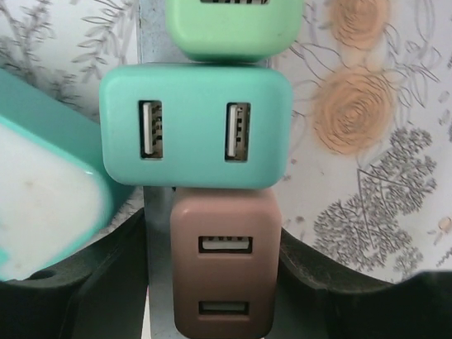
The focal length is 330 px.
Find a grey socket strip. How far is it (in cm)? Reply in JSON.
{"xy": [151, 27], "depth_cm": 9.6}
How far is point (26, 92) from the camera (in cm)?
10.4
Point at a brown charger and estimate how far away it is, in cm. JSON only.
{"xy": [226, 275], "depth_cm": 8.5}
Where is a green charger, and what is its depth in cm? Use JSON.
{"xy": [234, 15], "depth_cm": 6.2}
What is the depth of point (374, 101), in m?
0.151
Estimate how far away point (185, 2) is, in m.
0.062
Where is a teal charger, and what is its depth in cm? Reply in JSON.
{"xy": [197, 126], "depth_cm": 7.0}
